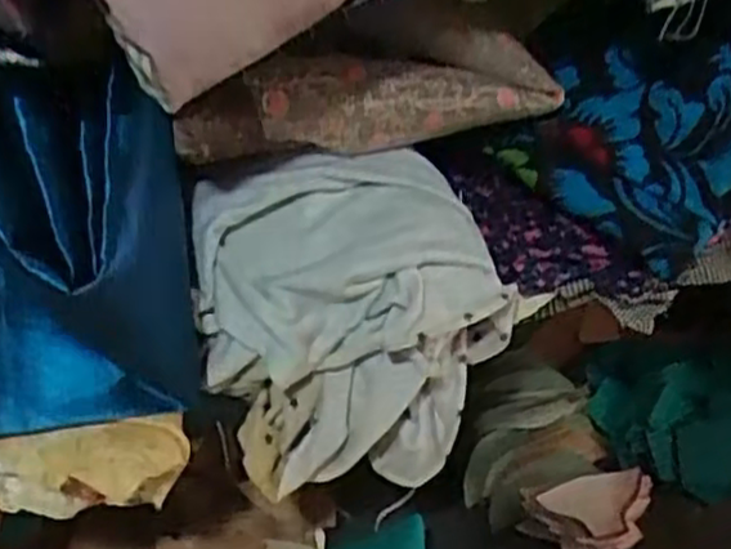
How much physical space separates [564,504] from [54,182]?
1.561ft

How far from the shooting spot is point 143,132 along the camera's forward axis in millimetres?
500

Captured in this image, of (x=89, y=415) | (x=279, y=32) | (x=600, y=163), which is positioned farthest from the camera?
(x=600, y=163)

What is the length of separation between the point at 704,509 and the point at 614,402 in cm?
11.4

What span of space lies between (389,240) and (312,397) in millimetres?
108

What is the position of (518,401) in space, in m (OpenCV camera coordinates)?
(0.133, 0.111, 0.768)

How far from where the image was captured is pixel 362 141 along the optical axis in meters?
0.557

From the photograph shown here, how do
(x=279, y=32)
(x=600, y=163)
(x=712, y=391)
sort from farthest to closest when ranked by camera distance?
(x=712, y=391)
(x=600, y=163)
(x=279, y=32)

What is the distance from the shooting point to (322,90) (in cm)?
52.6

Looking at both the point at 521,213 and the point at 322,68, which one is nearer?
the point at 322,68

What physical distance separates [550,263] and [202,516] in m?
0.377

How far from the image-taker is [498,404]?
770 millimetres

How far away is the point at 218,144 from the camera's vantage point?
0.541 meters

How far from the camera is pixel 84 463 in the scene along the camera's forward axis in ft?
1.636

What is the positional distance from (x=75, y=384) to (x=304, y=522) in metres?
0.292

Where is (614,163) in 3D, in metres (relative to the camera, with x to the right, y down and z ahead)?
(0.161, -0.072, 0.564)

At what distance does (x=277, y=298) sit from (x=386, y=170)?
0.358ft

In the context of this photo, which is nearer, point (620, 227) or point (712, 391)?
point (620, 227)

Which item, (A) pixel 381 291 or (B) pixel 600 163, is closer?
(A) pixel 381 291

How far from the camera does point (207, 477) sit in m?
0.757

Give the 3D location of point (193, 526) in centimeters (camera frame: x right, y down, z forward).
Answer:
(-14.3, 21.0, 74.5)

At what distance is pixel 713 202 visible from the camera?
53.0cm

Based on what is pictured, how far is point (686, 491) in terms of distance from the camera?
74.4 cm
